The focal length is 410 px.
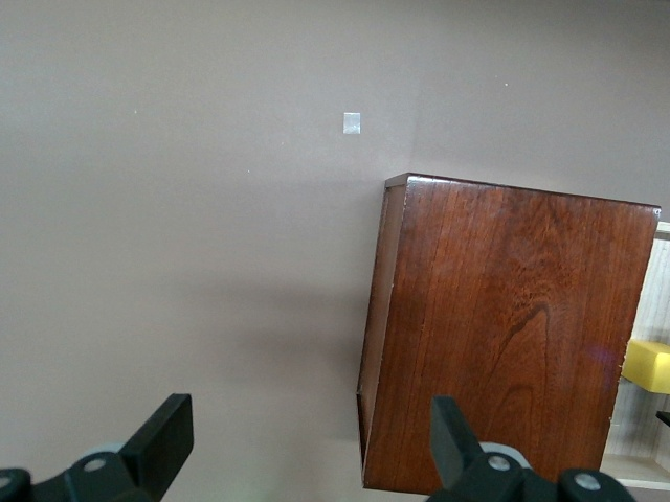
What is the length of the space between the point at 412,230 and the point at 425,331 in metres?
0.104

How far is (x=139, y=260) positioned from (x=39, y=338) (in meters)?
0.208

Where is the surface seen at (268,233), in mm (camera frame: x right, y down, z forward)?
(-105, -33, 611)

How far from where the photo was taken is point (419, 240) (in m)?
0.402

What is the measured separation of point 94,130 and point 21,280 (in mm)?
260

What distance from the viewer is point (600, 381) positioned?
425mm

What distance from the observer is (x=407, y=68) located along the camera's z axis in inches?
22.77

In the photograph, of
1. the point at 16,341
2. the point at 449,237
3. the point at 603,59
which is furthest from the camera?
the point at 16,341

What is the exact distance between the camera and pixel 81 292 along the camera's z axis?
623 millimetres

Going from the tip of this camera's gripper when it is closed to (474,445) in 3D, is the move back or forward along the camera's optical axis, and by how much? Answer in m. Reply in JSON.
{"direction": "back", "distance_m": 0.049}

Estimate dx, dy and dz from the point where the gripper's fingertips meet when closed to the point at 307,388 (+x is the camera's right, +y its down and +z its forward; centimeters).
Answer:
(-3.9, 14.9, 48.0)

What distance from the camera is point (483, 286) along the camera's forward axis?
1.344 feet

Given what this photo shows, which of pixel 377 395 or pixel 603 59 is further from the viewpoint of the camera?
pixel 603 59

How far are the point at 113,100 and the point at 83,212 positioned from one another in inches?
6.76

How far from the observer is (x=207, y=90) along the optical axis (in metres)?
0.582

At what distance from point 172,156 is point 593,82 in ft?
2.042

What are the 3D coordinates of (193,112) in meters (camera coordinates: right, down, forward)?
(-0.211, -0.208, 0.586)

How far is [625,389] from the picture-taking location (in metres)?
0.529

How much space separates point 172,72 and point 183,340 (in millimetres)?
400

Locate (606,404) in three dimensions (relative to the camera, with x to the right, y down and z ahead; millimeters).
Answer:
(286, 159, 429)

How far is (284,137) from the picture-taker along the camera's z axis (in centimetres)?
59.1

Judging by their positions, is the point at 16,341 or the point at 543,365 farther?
the point at 16,341

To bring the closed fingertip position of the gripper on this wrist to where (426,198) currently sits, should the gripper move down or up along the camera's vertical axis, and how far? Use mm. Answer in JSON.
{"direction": "up", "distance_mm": 118}

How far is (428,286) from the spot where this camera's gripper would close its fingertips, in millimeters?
266

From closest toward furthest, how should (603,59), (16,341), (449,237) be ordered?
(449,237) < (603,59) < (16,341)

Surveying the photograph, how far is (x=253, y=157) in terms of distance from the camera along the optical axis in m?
0.595

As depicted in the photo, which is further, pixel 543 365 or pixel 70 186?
pixel 70 186
